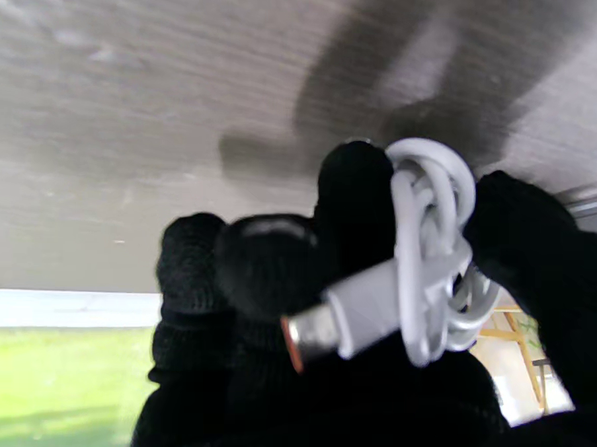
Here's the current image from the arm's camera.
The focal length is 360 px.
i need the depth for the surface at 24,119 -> 8.2 cm
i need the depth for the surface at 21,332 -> 35.8 cm
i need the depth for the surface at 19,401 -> 33.5 cm
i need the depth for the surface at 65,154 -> 9.6 cm
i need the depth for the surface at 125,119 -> 8.0 cm
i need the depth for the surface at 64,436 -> 33.3 cm
